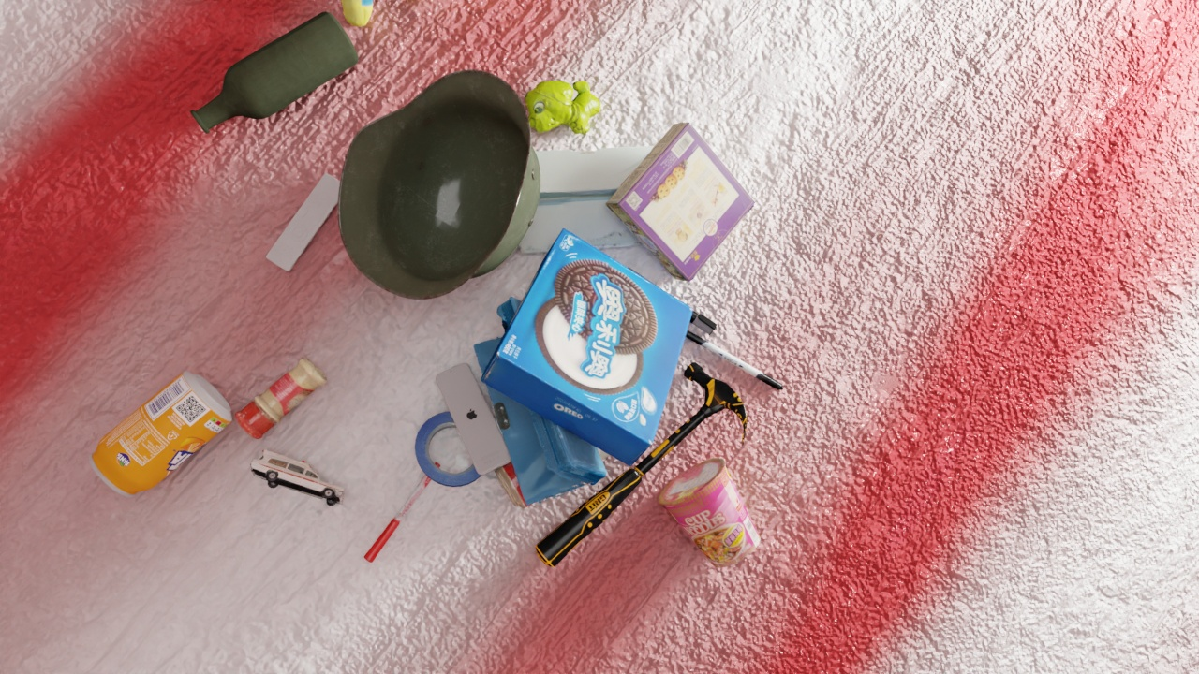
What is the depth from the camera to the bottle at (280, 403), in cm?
102.9
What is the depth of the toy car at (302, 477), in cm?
102.8
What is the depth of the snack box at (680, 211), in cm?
110.0
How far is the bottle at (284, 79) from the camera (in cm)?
105.2
